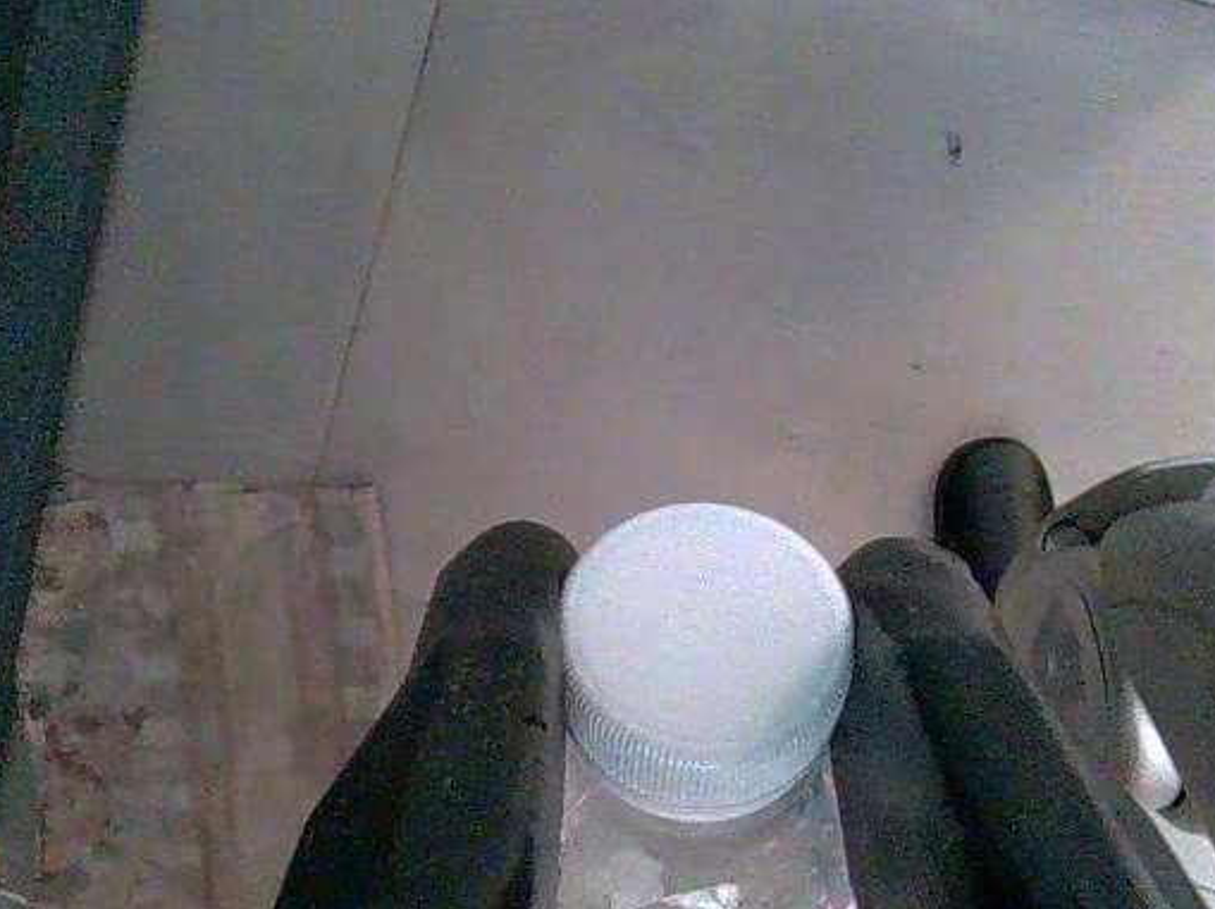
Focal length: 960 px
What gripper opening do I need for the white cap seen at x=707, y=621?
Around 25 mm
How far is the white cap seen at x=707, y=621 from me, looking through this camera?
Around 84 mm
